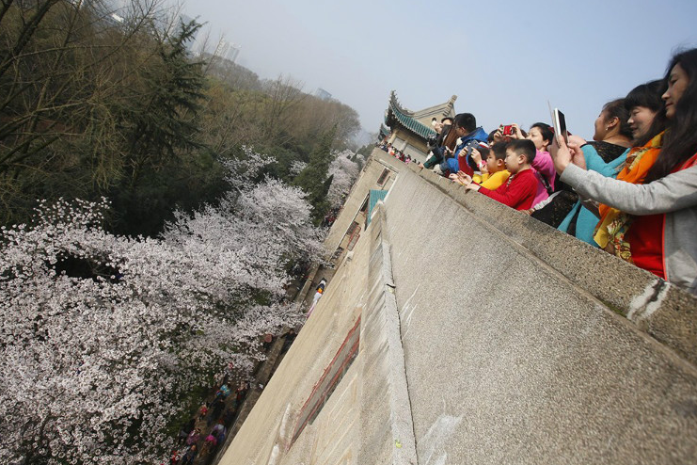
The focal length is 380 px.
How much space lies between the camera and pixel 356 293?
191 inches

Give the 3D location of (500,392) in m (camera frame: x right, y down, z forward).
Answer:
(0.54, 0.56, 1.40)

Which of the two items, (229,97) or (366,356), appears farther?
(229,97)

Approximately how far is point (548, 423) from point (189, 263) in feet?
41.9

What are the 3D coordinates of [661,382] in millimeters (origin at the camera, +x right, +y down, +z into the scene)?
(691, 330, 886)

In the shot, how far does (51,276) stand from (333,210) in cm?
2818

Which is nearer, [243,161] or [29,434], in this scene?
[29,434]

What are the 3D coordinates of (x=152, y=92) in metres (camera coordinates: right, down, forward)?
(-7.48, -5.33, 14.07)

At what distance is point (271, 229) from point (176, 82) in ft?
28.9

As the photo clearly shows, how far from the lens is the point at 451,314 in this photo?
215cm

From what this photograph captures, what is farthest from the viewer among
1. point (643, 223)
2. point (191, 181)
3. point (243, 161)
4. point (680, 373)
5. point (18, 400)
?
point (243, 161)

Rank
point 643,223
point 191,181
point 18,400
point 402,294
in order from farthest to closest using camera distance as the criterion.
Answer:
point 191,181 > point 18,400 > point 402,294 > point 643,223

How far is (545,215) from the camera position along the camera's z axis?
3.22m

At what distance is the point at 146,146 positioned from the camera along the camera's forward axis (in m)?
14.9

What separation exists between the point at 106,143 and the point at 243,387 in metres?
8.92

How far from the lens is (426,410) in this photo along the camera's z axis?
1912mm

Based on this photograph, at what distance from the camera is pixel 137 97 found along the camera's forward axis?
13.8m

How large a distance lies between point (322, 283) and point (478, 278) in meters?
18.3

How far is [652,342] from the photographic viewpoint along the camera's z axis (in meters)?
0.95

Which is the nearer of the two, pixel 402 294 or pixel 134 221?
pixel 402 294

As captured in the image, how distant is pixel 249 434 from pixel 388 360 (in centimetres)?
494

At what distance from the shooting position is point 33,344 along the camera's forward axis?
861cm

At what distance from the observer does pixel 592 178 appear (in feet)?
6.02
